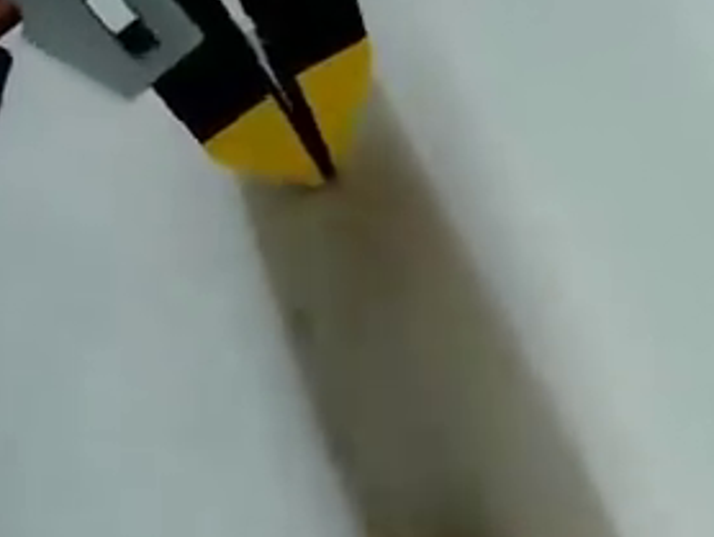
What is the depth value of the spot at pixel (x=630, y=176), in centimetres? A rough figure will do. ~17 centimetres
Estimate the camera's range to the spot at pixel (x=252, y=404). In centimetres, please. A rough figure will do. ~17 centimetres
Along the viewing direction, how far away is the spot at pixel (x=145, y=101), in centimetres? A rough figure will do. ~25 centimetres
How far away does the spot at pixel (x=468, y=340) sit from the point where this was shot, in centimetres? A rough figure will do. ~16 centimetres
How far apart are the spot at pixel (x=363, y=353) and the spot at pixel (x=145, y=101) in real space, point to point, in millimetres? ~177 millimetres
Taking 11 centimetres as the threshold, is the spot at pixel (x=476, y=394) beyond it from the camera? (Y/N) Y
